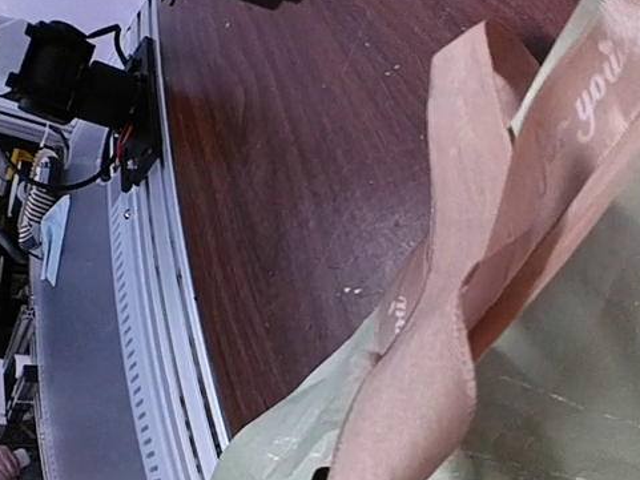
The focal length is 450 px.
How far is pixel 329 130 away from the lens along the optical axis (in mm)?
236

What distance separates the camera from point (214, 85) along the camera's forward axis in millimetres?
337

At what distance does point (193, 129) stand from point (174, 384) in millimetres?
197

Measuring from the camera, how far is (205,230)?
30.5 centimetres

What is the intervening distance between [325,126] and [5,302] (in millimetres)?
2946

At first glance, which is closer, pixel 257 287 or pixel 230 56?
pixel 257 287

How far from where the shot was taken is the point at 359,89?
0.739 ft

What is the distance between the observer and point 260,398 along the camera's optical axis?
239 millimetres

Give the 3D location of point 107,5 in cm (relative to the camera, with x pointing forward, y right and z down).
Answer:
(52.6, -30.0, -32.7)

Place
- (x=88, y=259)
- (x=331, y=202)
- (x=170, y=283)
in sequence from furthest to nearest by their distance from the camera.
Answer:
1. (x=88, y=259)
2. (x=170, y=283)
3. (x=331, y=202)

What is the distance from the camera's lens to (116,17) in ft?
1.802

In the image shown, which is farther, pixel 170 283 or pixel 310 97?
pixel 170 283

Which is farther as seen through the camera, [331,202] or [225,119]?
[225,119]

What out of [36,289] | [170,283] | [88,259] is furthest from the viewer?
[36,289]

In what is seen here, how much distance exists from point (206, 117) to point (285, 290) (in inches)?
6.64

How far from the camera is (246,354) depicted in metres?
0.252

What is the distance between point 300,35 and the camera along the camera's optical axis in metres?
0.272

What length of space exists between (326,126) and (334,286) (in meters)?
0.086

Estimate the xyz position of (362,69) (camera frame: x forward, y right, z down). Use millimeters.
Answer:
(227, 22, -90)

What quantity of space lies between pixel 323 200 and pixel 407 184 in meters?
0.051

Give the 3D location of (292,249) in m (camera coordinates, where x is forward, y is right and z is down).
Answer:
(0.240, -0.015, 0.005)

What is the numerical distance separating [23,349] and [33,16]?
1.894 ft

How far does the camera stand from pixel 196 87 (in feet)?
1.183
